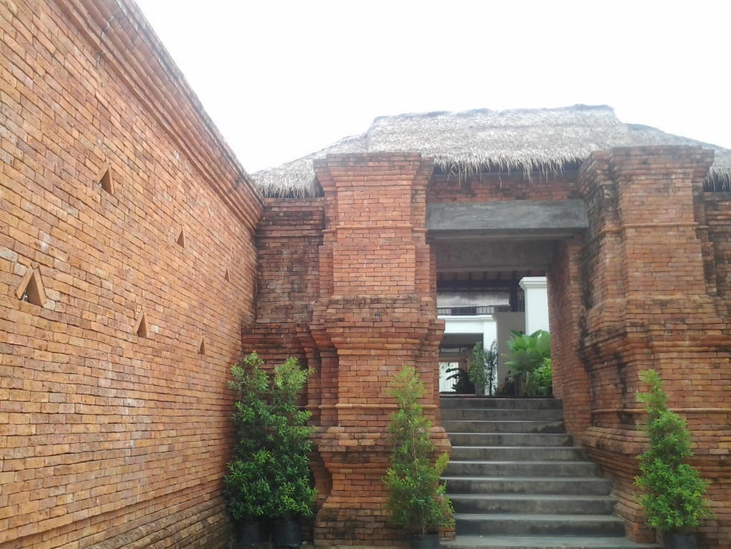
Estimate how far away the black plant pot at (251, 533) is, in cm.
694.5
